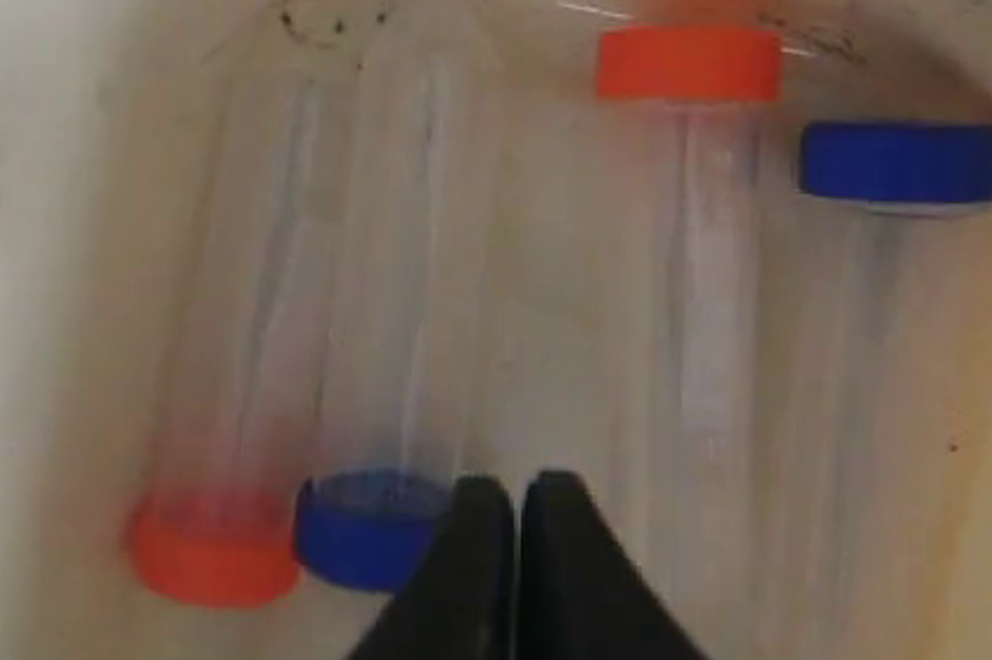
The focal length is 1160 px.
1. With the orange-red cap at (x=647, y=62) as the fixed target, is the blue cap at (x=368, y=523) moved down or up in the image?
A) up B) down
A
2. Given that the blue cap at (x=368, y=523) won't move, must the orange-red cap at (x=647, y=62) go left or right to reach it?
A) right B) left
B
